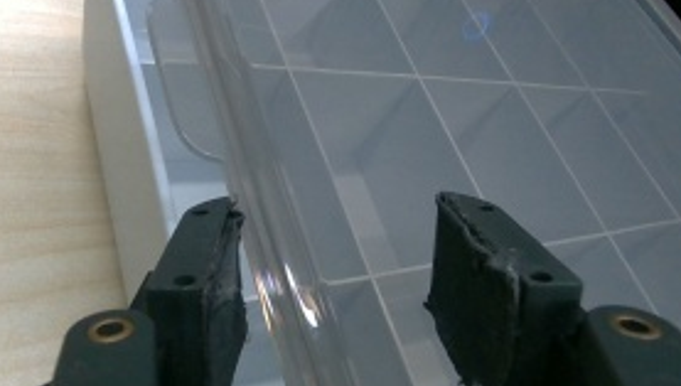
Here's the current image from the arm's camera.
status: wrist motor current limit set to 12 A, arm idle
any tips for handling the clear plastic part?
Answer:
Grip it gently, don't bend or scratch it
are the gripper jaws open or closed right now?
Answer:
Open, with a gap between them
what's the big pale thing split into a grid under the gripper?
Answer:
It's a plastic organizer box with compartments.
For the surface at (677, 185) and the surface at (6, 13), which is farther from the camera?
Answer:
surface at (677, 185)
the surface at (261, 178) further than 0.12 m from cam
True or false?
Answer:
False
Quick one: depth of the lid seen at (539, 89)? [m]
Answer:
0.254
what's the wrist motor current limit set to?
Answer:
The wrist motor current limit is set to 12 A.
